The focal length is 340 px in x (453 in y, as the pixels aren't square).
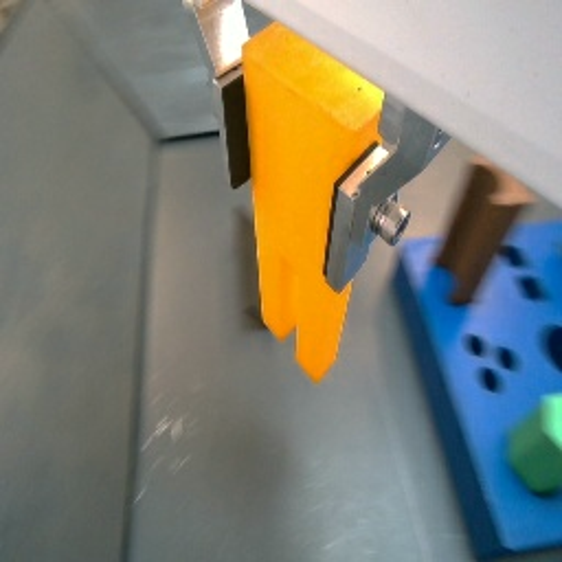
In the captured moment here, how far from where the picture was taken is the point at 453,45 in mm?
60

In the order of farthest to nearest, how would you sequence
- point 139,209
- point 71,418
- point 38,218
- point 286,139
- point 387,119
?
point 139,209
point 38,218
point 71,418
point 286,139
point 387,119

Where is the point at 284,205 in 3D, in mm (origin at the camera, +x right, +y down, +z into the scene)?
(4, -25, 154)

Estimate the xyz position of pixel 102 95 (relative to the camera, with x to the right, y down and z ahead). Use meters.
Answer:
(-0.254, -0.205, 0.500)

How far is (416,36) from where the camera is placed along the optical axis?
64mm

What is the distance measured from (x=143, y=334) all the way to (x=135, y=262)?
7.2 cm

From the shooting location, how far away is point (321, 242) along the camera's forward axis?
0.146 meters

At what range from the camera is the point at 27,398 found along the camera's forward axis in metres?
0.275

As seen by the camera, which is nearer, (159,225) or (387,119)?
(387,119)

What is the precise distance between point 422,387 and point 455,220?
12.9 cm

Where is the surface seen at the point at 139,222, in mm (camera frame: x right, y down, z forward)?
(-178, -57, 449)

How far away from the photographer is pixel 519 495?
257mm

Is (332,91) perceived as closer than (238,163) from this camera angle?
Yes

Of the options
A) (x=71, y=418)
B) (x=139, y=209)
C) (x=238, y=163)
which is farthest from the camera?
(x=139, y=209)

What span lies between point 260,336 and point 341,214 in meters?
0.280

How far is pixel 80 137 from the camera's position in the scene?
0.434m

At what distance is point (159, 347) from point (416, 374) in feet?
0.913

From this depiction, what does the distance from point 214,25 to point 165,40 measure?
567mm

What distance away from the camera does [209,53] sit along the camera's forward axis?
0.130 metres

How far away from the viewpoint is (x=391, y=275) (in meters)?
0.420

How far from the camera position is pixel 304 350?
223 mm

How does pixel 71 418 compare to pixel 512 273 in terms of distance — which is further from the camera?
pixel 512 273

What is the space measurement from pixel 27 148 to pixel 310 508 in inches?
16.07
